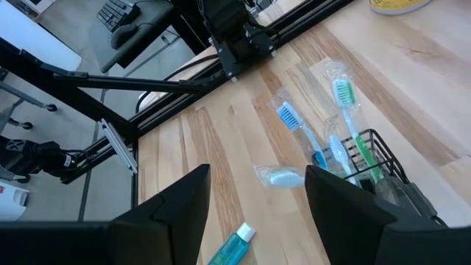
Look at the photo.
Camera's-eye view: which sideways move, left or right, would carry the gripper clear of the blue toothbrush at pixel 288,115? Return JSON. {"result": "left"}
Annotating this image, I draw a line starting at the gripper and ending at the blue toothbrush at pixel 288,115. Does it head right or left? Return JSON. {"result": "right"}
